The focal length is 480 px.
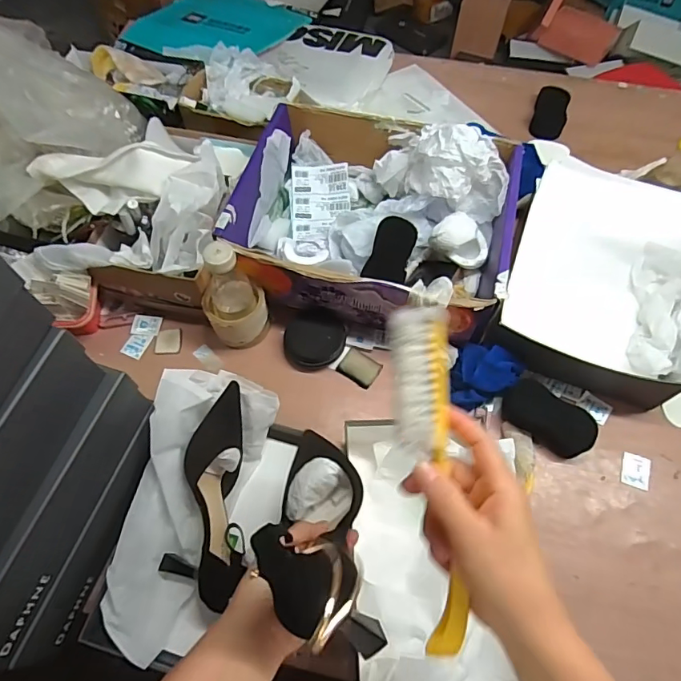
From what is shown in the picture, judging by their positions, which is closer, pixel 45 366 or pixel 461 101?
pixel 45 366

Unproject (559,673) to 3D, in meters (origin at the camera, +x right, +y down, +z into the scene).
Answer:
(0.125, 0.190, 0.272)

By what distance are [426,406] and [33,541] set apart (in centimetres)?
40.4

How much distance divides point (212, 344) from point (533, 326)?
510mm

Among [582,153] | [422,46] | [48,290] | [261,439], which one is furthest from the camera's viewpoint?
[422,46]

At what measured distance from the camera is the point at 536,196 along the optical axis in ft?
2.536

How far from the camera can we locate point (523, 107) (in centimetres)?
99.2

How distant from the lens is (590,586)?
1.959ft

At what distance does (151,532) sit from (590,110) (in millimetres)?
1061

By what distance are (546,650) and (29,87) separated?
3.000 ft

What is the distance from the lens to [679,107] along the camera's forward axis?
3.364ft

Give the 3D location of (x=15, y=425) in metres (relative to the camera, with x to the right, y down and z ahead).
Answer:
(-0.279, 0.073, 0.410)

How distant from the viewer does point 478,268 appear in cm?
74.1

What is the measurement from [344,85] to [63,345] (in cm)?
78.8

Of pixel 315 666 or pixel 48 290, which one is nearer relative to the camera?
pixel 315 666

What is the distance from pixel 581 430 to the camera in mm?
660

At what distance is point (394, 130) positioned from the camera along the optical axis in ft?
2.595

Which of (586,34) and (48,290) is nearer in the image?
(48,290)

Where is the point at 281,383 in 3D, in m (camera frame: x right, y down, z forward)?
(-0.090, 0.066, 0.732)

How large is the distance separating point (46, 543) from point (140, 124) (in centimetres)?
68.8

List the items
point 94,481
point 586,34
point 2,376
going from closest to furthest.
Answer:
1. point 2,376
2. point 94,481
3. point 586,34

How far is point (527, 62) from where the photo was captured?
6.876 feet

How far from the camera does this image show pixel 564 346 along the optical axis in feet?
2.409
